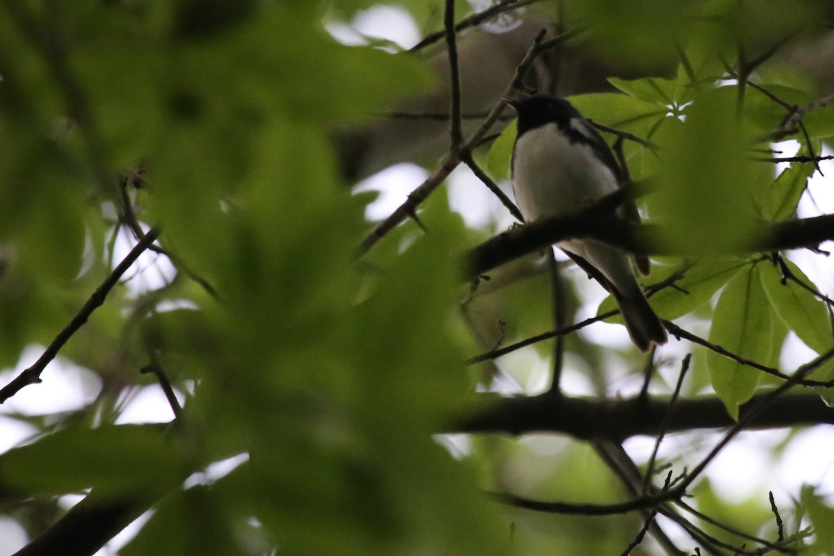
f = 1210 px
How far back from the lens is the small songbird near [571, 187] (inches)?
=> 23.0 inches
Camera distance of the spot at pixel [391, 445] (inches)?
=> 10.8 inches
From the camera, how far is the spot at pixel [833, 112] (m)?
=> 0.455 metres
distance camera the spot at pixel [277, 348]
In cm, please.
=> 27.6 centimetres
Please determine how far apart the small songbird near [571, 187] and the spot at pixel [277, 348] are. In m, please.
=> 0.333 metres
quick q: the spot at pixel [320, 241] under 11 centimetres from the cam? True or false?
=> false
